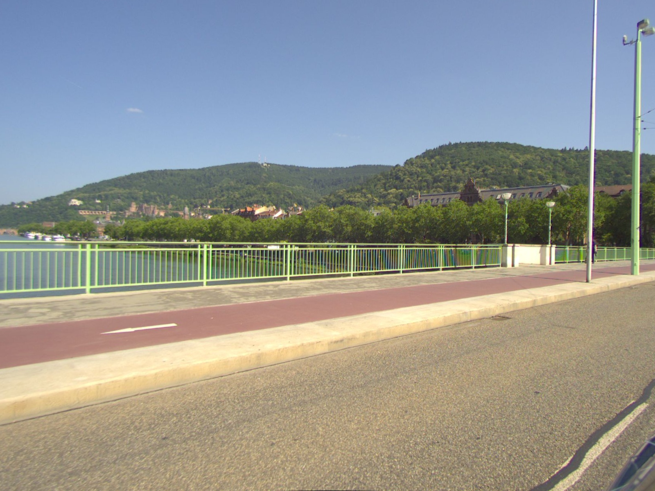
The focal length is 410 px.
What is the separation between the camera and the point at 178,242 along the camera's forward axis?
9.51 meters

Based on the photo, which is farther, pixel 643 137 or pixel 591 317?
pixel 643 137

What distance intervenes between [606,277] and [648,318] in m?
8.29

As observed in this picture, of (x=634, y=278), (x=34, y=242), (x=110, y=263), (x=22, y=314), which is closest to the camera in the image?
(x=22, y=314)

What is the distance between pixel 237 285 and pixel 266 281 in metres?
1.17

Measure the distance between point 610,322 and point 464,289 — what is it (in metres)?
3.38

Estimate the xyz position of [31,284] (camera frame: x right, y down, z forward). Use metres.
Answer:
(-5.54, 0.71, 7.66)

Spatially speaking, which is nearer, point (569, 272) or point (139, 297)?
point (139, 297)

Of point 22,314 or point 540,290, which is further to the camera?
point 540,290

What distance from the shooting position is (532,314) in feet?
28.0

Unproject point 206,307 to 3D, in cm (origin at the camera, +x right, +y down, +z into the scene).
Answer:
(-214, 107, 724)

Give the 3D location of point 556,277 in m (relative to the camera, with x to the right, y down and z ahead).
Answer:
(8.42, 1.12, 14.83)

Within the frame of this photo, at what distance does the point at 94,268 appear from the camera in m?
8.26

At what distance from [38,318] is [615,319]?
33.6 feet

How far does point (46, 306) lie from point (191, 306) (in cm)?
245

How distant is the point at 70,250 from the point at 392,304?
6494mm

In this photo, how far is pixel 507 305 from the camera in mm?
8849

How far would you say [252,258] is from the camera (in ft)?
35.6

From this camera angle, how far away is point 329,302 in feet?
26.9

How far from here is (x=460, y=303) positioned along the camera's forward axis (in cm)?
852

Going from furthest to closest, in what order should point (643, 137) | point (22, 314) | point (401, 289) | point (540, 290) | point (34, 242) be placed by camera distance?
point (643, 137)
point (540, 290)
point (401, 289)
point (34, 242)
point (22, 314)

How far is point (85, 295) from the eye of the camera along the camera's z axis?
8.11 meters

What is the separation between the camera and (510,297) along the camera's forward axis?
31.2ft
